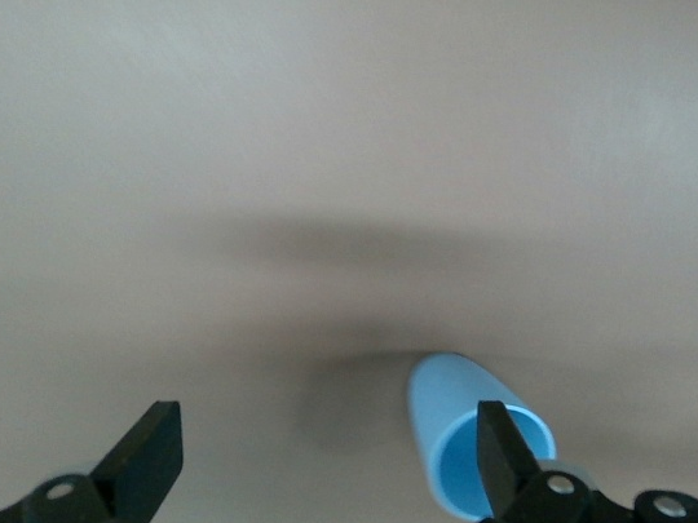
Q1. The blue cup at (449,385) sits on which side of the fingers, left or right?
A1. Right.

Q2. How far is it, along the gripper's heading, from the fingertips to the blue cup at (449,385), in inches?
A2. About 6.4 in.

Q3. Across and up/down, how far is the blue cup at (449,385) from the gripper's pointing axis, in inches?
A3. Right 2.7 in / down 2.4 in.

